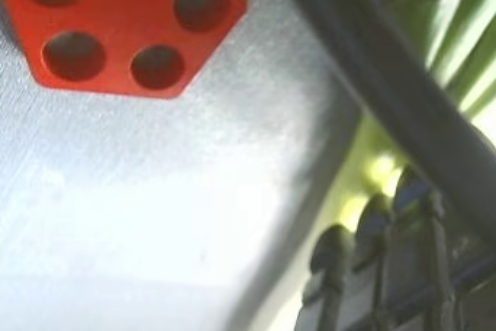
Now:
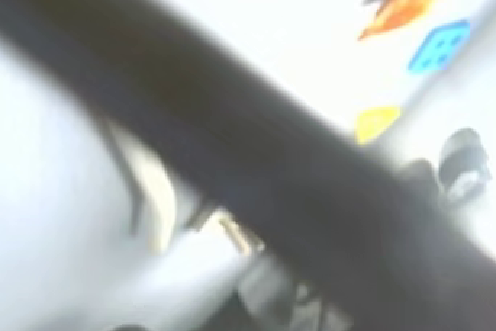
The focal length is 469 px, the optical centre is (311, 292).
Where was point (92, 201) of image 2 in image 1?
out of view
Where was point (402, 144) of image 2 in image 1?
out of view
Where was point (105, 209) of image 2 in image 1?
out of view
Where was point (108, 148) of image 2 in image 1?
out of view
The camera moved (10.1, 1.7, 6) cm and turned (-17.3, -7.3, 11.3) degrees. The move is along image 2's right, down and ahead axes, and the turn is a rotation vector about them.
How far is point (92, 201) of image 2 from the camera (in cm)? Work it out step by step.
Match in image 1: out of view, so can't triangulate
Depth by eye ≈ 31.4 cm
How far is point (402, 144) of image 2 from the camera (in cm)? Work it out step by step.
Match in image 1: out of view, so can't triangulate
Depth by eye ≈ 47.9 cm
